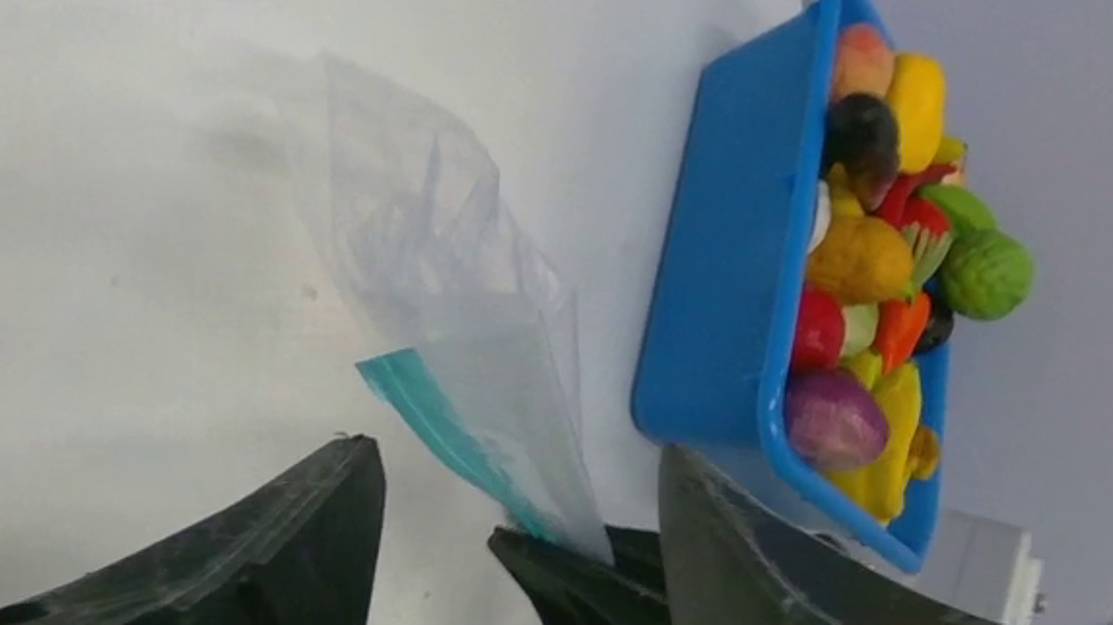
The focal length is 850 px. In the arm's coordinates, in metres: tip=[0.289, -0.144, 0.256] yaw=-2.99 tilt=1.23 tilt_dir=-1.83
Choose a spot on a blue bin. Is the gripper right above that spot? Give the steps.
Blue bin: at (706, 402)
Where the gripper would land: (49, 475)
Gap right in the picture ≈ 0.351 m
Gap up in the picture ≈ 0.053 m
Picture right, in the arm's axes = (cos(yaw), sin(yaw)) = (cos(-2.99), sin(-2.99)) = (-0.989, -0.151)
Picture up, in the arm's axes = (-sin(yaw), cos(yaw)) = (0.151, -0.989)
Move = gap right * picture right + gap up * picture up = 0.351 * (-0.989, -0.151) + 0.053 * (0.151, -0.989) = (-0.339, -0.105) m
Target = tip + move = (0.289, -0.144) + (-0.339, -0.105) = (-0.050, -0.249) m
Distance to move = sqrt((-0.339)^2 + (-0.105)^2) = 0.355 m
Lined up (within 0.02 m)? 0.355 >= 0.02, so no
